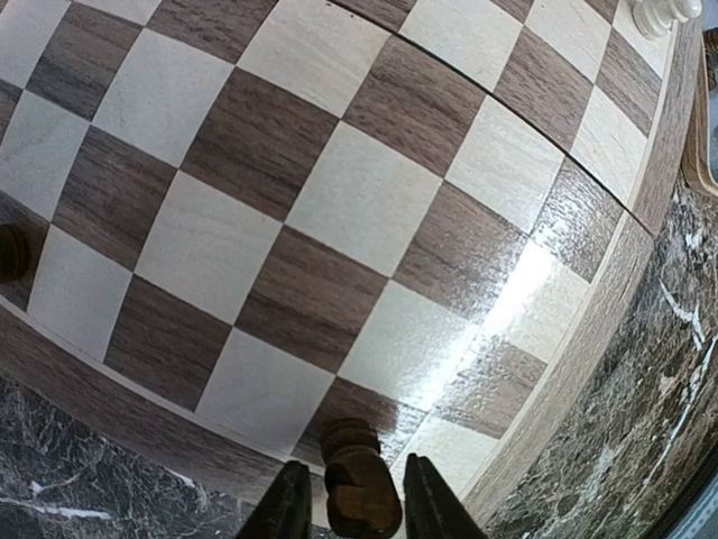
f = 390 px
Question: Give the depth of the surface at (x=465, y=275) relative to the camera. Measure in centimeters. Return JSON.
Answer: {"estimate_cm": 10.2}

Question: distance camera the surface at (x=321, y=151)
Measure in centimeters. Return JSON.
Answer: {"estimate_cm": 9.2}

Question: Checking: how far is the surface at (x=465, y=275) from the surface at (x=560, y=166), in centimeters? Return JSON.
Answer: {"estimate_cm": 4.5}

